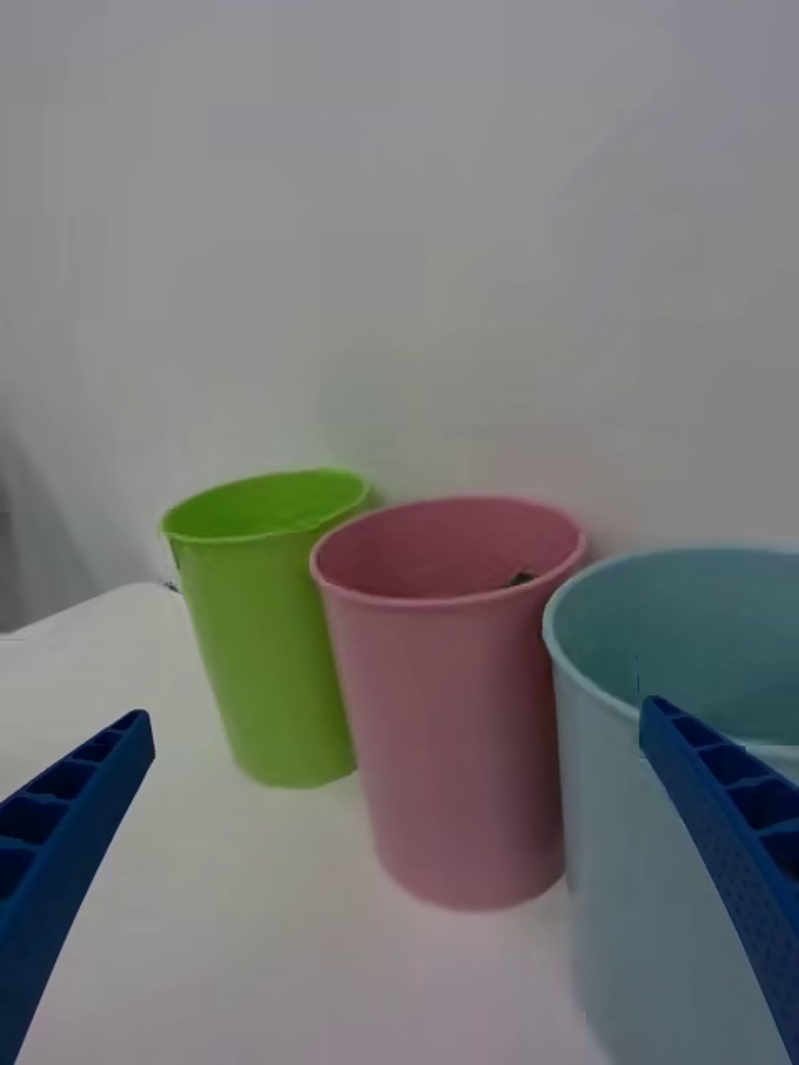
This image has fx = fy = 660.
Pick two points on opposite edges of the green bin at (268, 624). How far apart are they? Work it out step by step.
Physical size ≈ 27.1 cm
Edges: (257, 476), (352, 769)
Size in pixels = √((352 - 257)² + (769 - 476)²) = 308 px
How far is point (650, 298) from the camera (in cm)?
35.0
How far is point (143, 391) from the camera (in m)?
0.791
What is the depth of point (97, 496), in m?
1.019
